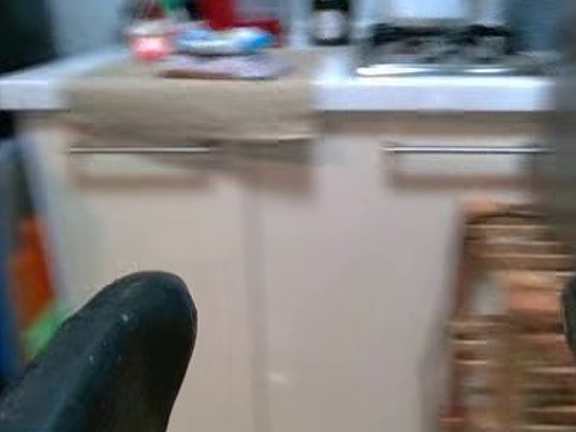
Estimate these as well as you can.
Query: Which is the more faraway one, the spot at pixel 65,383 or the spot at pixel 383,252?
Result: The spot at pixel 383,252
Query: Tell me the distance from the camera to the spot at pixel 452,272.
Result: 82.0 centimeters
Query: I need to know: is the spot at pixel 338,165 over 200 centimeters from the camera?
Result: No
